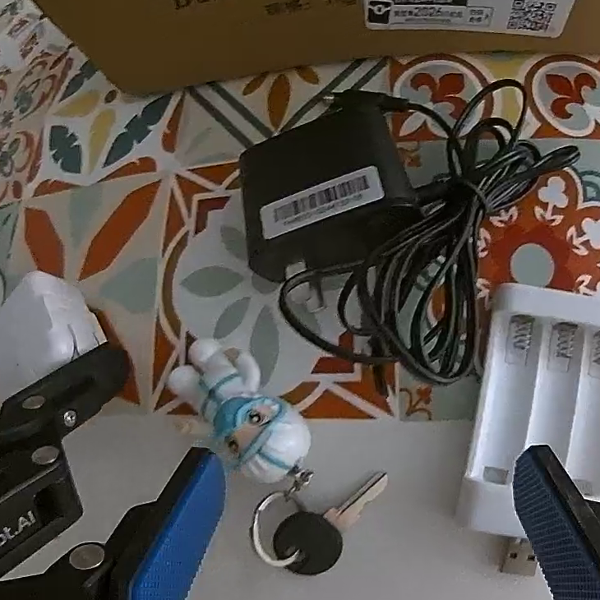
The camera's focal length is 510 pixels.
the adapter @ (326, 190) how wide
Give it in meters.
~0.05 meters
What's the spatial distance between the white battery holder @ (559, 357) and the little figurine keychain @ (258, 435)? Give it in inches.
~4 inches
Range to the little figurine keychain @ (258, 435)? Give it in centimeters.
~14 centimeters
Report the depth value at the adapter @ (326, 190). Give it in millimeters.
~146 millimeters
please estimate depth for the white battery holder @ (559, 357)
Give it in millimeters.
~150 millimeters
